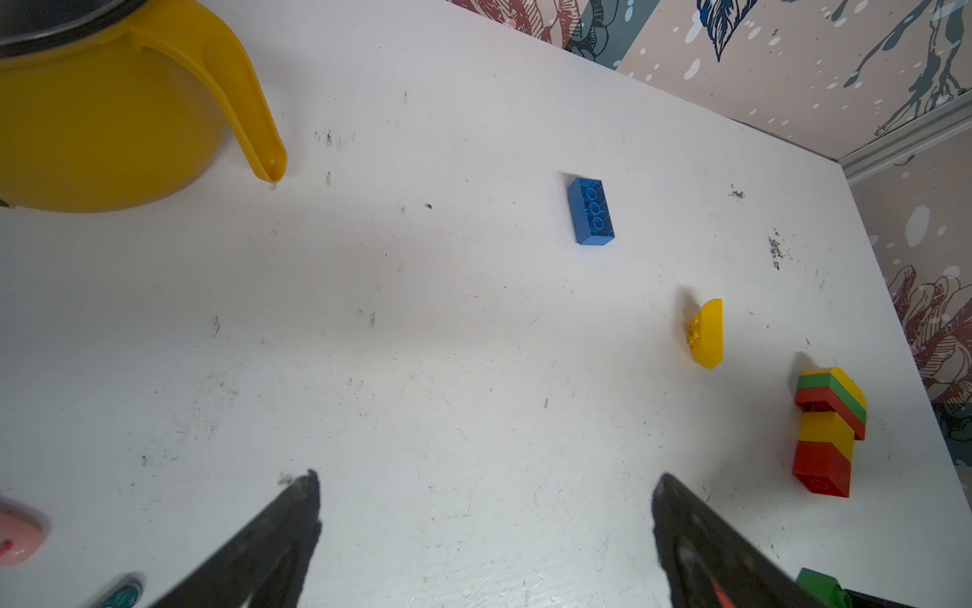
gripper line to the yellow jug, vertical (wrist cam) ... Up by 10.0 cm
end effector approach distance the yellow jug ... 12.1 cm
axial distance tip to the blue brick ... 29.7 cm
